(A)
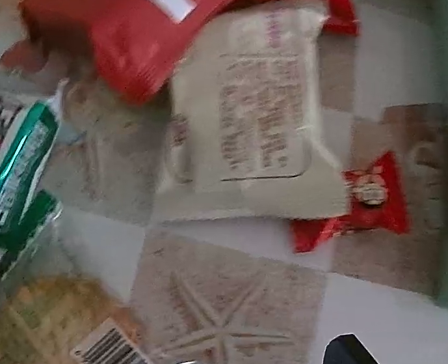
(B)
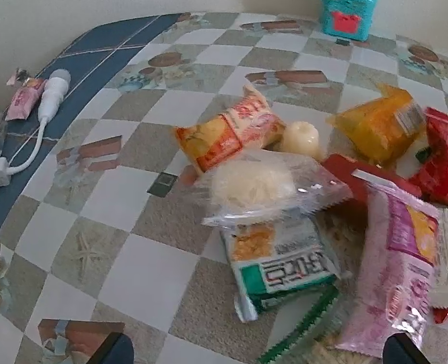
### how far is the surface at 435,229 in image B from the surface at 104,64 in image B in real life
about 50.6 cm

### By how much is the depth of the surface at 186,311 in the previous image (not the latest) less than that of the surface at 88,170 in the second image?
15.9 cm

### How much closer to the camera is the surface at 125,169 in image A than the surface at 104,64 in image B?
30.3 cm

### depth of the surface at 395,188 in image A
about 12.6 cm

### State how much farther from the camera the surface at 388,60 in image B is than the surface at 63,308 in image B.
about 14.8 cm

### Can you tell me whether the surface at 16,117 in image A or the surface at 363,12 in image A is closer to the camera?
the surface at 16,117 in image A

